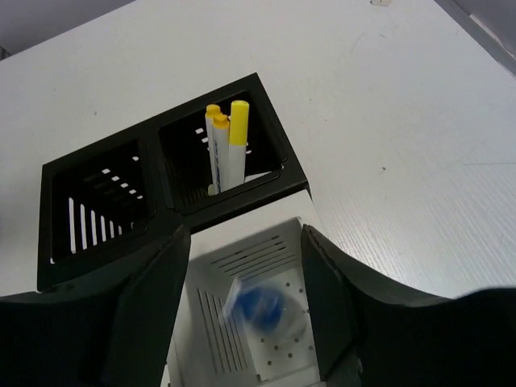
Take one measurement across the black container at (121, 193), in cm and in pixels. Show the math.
True span ≈ 18.6 cm
Edge pixels: (39, 226), (283, 130)
Span in pixels = √((283 - 39)² + (226 - 130)²) = 262 px
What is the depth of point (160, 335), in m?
0.105
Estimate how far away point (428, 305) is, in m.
0.042
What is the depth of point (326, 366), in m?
0.096
